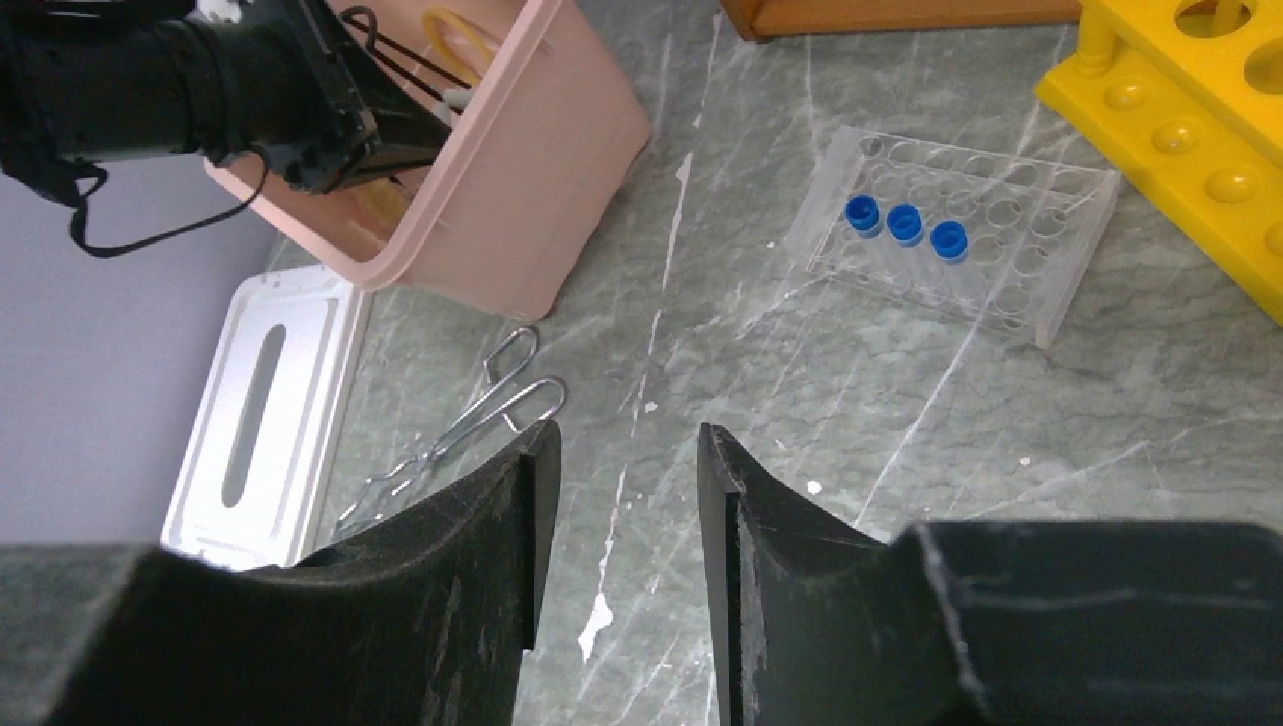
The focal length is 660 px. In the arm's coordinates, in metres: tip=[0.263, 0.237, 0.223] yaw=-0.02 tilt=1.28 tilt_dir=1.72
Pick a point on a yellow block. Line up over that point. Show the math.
Yellow block: at (1186, 132)
Where the gripper would land: (859, 533)
Gap right in the picture: about 0.166 m
Gap up in the picture: about 0.161 m
Picture right, in the arm's axes = (cos(yaw), sin(yaw)) = (cos(-0.02), sin(-0.02)) = (1.000, -0.020)
Picture up, in the arm's axes = (-sin(yaw), cos(yaw)) = (0.020, 1.000)
Move = gap right * picture right + gap up * picture up = 0.166 * (1.000, -0.020) + 0.161 * (0.020, 1.000) = (0.169, 0.158) m
New position = tip + move = (0.263, 0.237) + (0.169, 0.158) = (0.432, 0.395) m
Distance to move = sqrt(0.169^2 + 0.158^2) = 0.231 m
Lined up before moving (within 0.02 m)? 0.231 >= 0.02, so no
